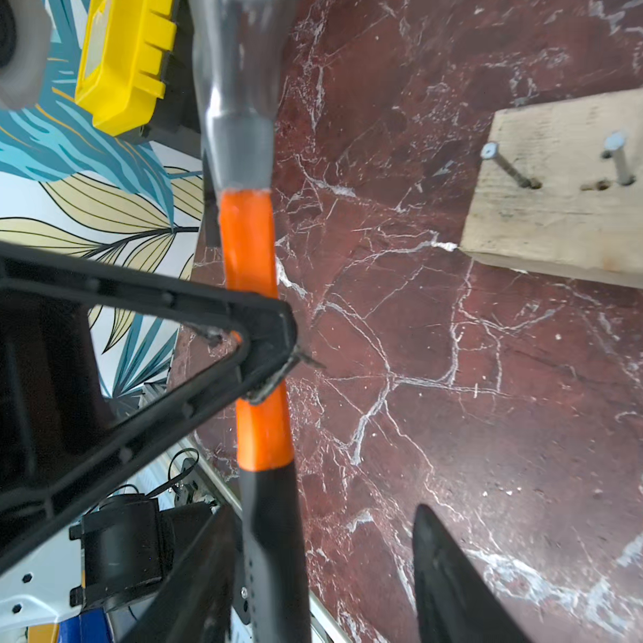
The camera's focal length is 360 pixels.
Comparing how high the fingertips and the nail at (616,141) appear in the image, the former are lower.
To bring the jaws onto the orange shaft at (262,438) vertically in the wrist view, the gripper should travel 0.6 inches up.
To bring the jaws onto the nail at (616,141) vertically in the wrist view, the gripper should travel 3.2 inches up.
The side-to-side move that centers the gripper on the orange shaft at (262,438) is 0.6 inches left.
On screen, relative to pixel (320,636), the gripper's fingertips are higher.
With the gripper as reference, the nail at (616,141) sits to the right.
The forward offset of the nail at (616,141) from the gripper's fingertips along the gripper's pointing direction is 3.8 inches.
